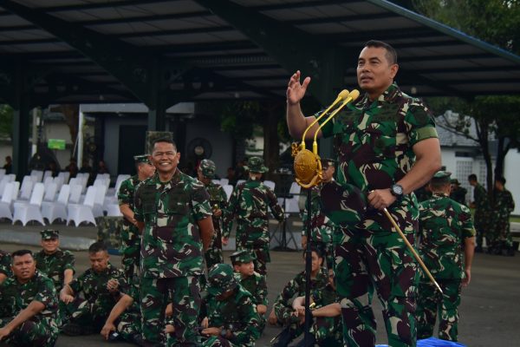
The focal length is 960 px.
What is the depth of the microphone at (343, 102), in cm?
507.4
